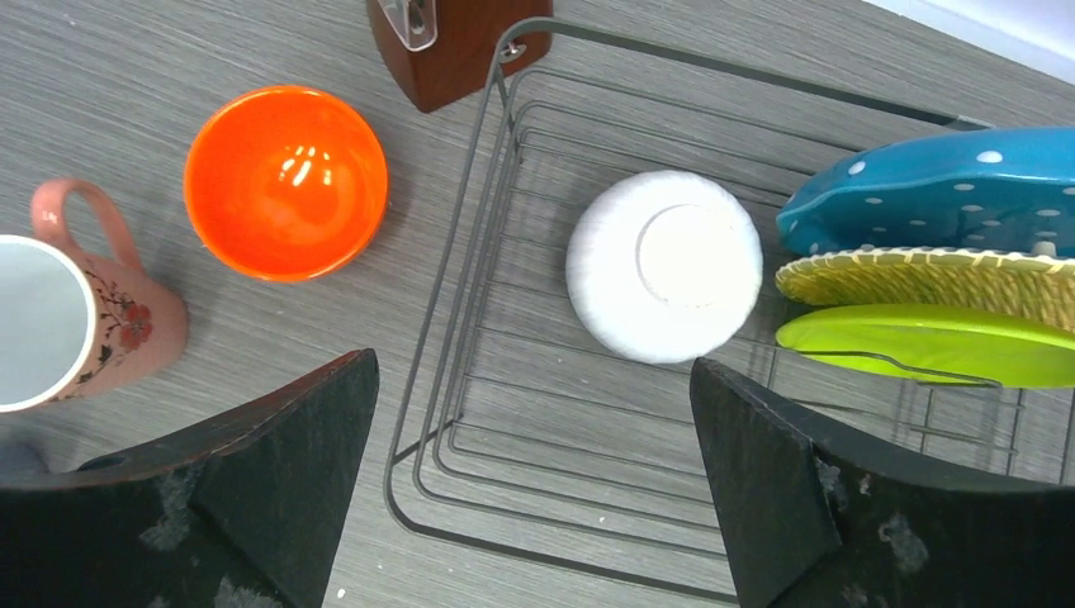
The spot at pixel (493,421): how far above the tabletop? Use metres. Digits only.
0.00

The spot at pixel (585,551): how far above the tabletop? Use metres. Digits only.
0.00

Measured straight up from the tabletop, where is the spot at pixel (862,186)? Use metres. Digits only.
0.14

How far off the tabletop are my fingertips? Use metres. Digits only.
0.22

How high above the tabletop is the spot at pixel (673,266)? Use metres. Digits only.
0.09

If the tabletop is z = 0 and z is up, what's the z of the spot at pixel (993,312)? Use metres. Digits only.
0.14

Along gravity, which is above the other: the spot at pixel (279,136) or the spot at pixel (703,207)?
spot at pixel (703,207)

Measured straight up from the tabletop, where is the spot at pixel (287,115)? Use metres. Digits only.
0.05

